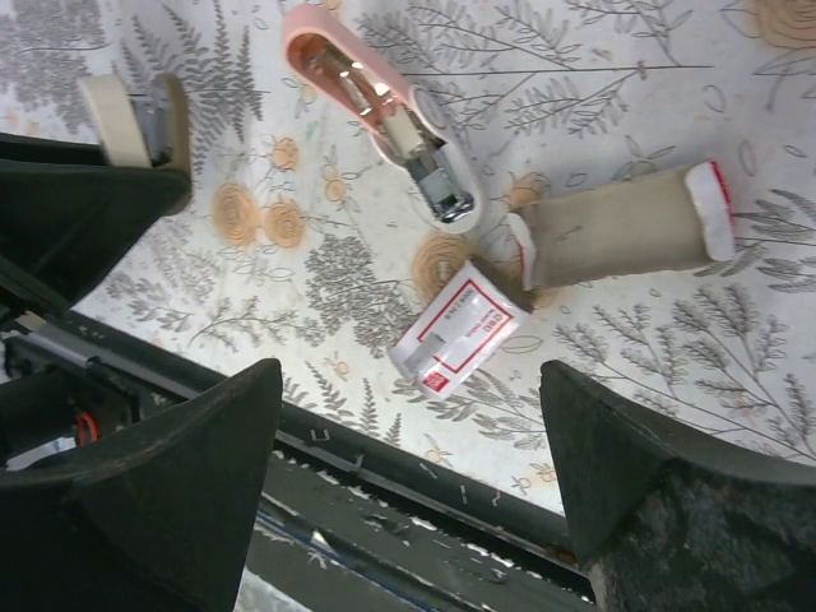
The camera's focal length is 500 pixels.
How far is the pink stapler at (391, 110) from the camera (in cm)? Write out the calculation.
True size ≈ 2.9 cm
Endpoints: (369, 131), (419, 85)
Size in the image = sqrt((419 - 369)^2 + (131 - 85)^2) = 68 px
Distance = focal length * true size / size in the image = 500 * 2.9 / 68 = 21.3 cm
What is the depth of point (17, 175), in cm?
19.7
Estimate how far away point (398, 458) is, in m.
0.31
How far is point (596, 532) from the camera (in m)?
0.10
